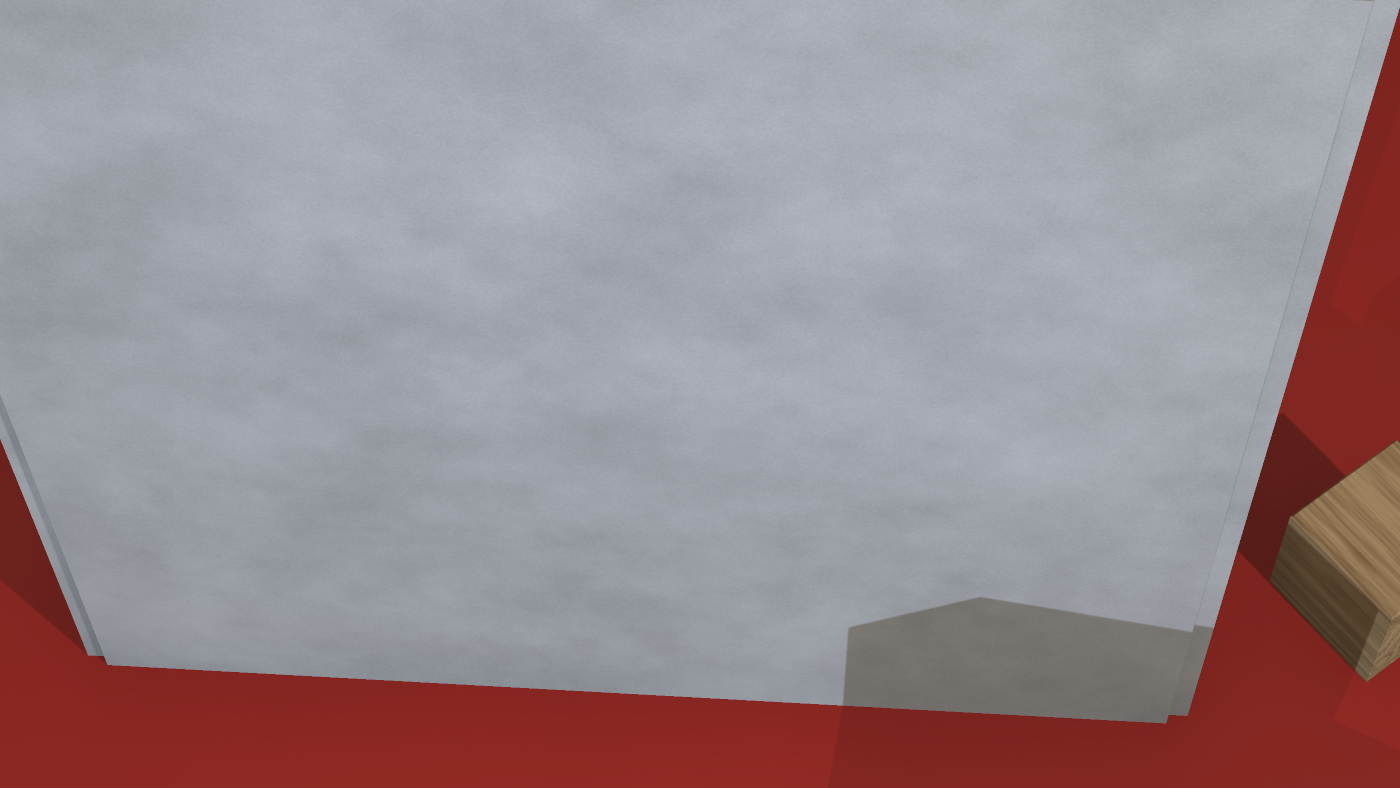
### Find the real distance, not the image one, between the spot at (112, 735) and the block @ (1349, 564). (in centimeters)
about 45.1cm

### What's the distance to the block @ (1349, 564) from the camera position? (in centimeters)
about 112.5cm

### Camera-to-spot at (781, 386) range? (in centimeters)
about 96.0cm

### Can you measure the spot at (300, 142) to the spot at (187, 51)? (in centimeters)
about 4.7cm

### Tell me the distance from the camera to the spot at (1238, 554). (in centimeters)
about 118.6cm

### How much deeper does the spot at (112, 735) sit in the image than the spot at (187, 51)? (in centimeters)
about 32.3cm

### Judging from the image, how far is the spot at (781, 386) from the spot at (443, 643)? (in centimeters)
about 22.7cm

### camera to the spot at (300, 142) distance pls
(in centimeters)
about 86.3cm

